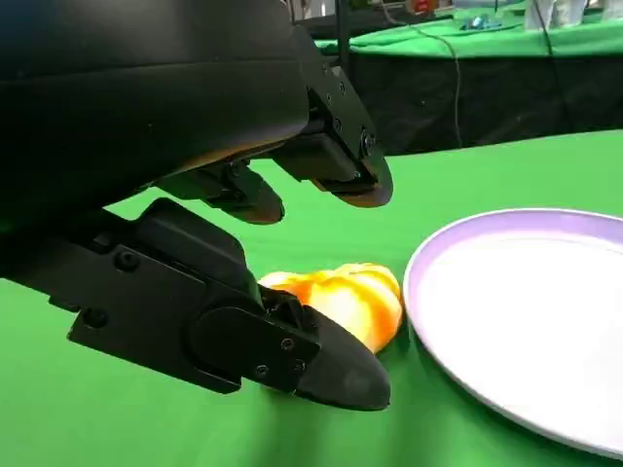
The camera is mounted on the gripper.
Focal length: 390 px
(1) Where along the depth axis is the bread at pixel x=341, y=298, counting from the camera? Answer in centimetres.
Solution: 21.6 cm
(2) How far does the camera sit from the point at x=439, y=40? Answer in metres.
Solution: 0.766 m
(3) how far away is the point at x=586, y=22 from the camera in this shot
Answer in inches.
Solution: 29.5 in
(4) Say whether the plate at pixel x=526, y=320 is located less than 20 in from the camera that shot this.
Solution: yes
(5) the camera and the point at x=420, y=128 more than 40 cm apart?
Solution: yes
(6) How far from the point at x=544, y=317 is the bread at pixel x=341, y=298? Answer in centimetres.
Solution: 13.0 cm
